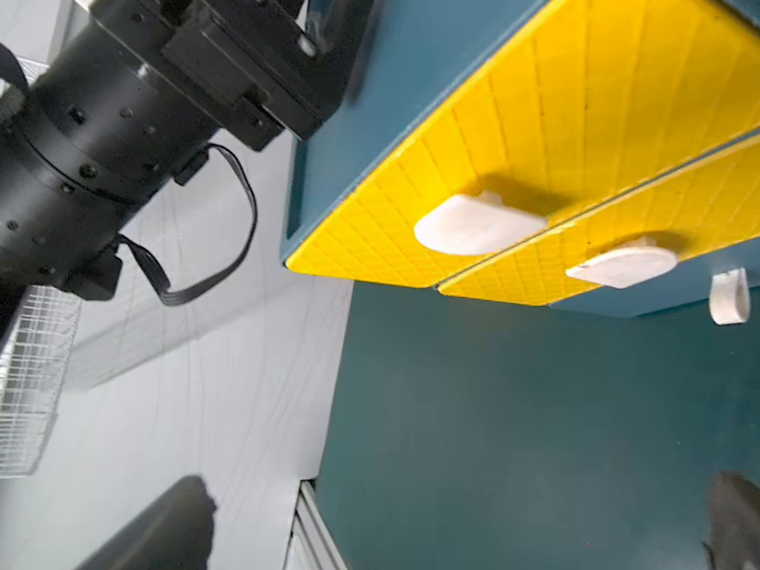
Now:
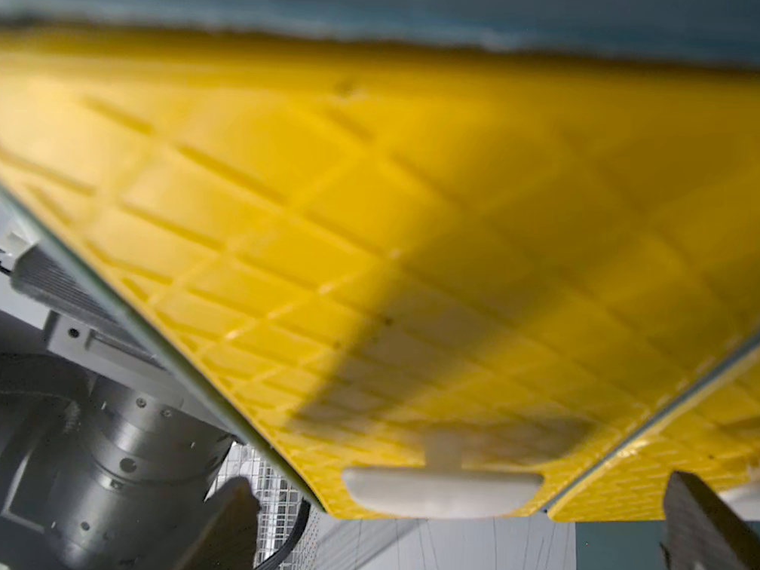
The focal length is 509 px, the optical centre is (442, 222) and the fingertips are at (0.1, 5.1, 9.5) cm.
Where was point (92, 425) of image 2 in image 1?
[44, 123]
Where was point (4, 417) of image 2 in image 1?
out of view
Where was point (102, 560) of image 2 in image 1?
[22, 264]
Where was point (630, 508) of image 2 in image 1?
[514, 278]
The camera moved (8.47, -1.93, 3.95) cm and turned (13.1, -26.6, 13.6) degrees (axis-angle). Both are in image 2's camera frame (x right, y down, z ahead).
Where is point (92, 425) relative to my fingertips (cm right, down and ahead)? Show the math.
Same point in image 1: (44, 123)
Lens distortion: small
Without the rotation = (44, 123) rotated by (-13.1, 26.6, -13.6) degrees = (341, 302)
Parallax in x = 341 - 92 = 249 px
Pixels from centre = 341 - 442 = -101 px
Depth = (focal length * move right - pixels from centre * move ahead) / parallax = (509 * 8.47 - (-101) * 3.95) / 249 = (4311.23 - (-398.95)) / 249 = 4710.18 / 249 = 18.9 cm
Right of the camera ≈ -13.1 cm
Down from the camera ≈ 7.1 cm
From the fingertips = (right, down, depth) - fingertips = (-13.1, 7.1, 18.9) - (0.1, 5.1, 9.5) = (-13.2, 2.0, 9.4) cm
Between the fingers? no
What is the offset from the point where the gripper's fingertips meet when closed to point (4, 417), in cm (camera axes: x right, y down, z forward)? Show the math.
Same point in image 1: out of view, so can't triangulate
Estimated depth ≈ 18.4 cm
Right of the camera ≈ -16.0 cm
Down from the camera ≈ 6.6 cm
From the fingertips = (right, down, depth) - fingertips = (-16.0, 6.6, 18.4) - (0.1, 5.1, 9.5) = (-16.1, 1.5, 8.9) cm
Between the fingers? no
